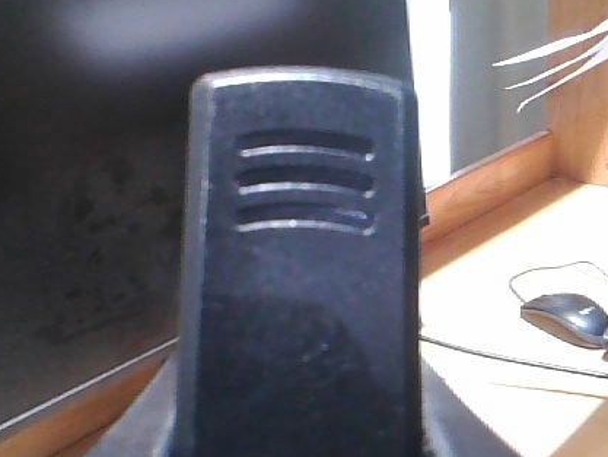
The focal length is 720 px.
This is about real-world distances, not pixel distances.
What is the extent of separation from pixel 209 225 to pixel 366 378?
26 millimetres

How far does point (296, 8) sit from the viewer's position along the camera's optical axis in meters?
0.606

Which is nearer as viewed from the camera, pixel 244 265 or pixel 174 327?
pixel 244 265

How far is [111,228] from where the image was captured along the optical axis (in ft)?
1.752

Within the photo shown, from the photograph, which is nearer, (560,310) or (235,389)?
(235,389)

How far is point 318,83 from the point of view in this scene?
92 mm

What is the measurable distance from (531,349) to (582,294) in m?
0.143

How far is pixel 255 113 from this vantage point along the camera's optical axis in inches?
3.57

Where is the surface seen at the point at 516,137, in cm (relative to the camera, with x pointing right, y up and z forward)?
(34.5, 14.6, 119.4)

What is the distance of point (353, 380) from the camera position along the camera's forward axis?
0.083 metres

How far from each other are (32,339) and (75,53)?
201mm

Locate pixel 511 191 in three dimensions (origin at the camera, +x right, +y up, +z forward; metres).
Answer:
(0.328, 0.057, 1.166)

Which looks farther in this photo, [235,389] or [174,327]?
[174,327]

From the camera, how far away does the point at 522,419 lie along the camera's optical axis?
68.2cm

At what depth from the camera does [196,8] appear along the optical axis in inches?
21.40

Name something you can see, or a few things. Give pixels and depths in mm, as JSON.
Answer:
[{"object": "monitor", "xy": [60, 177], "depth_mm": 501}]

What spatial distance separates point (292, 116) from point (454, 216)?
1.030 metres

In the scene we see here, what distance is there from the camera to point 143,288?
1.849 feet
